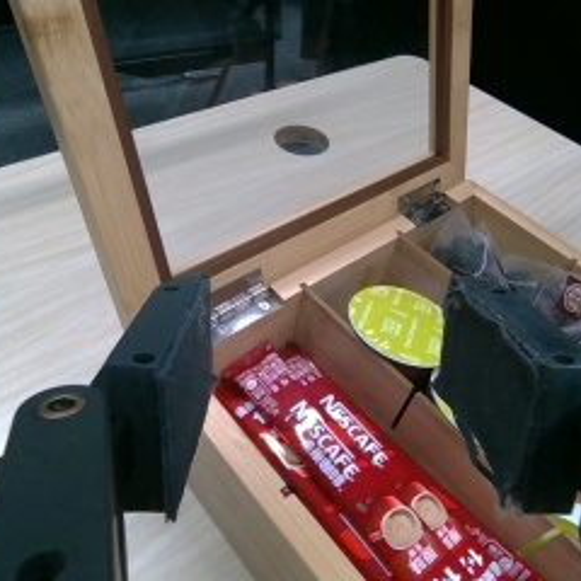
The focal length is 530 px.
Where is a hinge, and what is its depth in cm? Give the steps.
Location: (245, 298)
Edges: (228, 286), (248, 322)
Apparent size = sqrt((248 - 228)**2 + (322 - 286)**2) = 41 px
Actual size ~ 1.8 cm
Depth = focal length * actual size / apparent size = 530 * 1.8 / 41 = 23.3 cm
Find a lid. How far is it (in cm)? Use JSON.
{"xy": [265, 165], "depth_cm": 23.9}
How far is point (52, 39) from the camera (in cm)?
15.7
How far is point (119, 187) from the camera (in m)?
0.186
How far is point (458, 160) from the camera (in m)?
0.318
